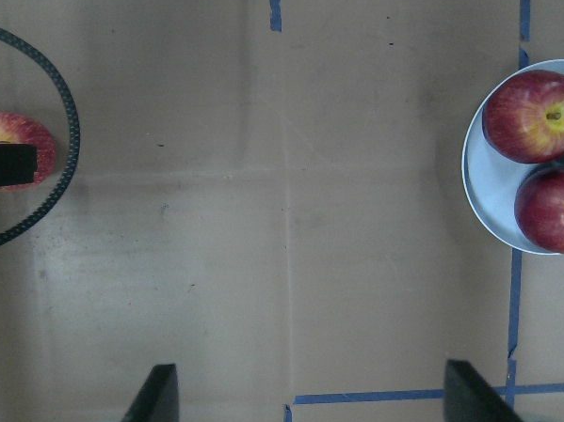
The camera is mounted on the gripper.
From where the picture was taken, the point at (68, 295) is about 43.8 cm away.
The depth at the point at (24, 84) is 41.0 cm.
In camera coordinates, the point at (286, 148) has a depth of 42.6 cm.
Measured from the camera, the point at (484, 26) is 41.7 cm away.
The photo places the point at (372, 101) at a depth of 42.3 cm.
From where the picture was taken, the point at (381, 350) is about 45.6 cm away.
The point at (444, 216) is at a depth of 44.0 cm.
